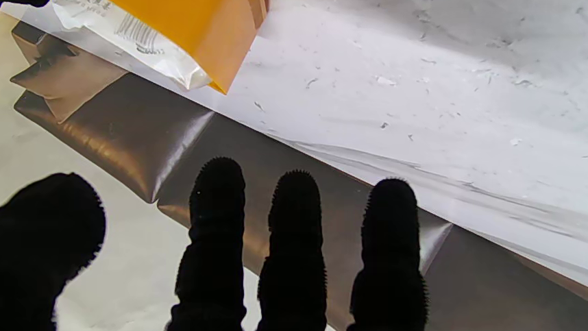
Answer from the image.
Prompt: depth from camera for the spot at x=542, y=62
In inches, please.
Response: That's 7.0 inches.

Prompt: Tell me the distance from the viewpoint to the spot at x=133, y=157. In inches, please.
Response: I'd say 24.0 inches.

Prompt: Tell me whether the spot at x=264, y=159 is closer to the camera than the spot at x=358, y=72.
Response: No.

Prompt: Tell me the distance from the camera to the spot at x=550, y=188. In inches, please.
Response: Somewhere near 10.7 inches.

